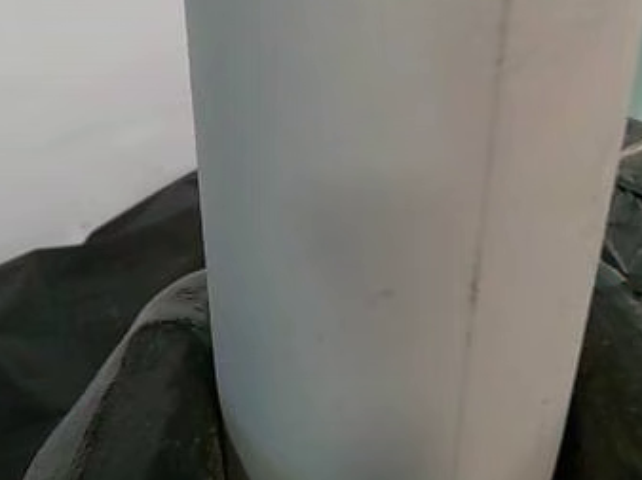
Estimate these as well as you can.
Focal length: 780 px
Give me the range from the camera to the surface at (496, 300). No need to be exact.
Answer: 6 cm
Could you estimate how much farther the surface at (61, 97) is from the camera than the surface at (620, 437)? No need to be exact.
Answer: 47 cm
Please tell me the depth of the surface at (299, 344) as seen from the camera. No need to be exact.
Answer: 6 cm
Distance of the surface at (428, 308) from the lens? No need to be exact.
Answer: 6 cm
What's the range from the camera to the surface at (392, 95)? No need to be exact.
Answer: 5 cm
For this image, determine the depth of the surface at (348, 207). No need to be exact.
Answer: 6 cm
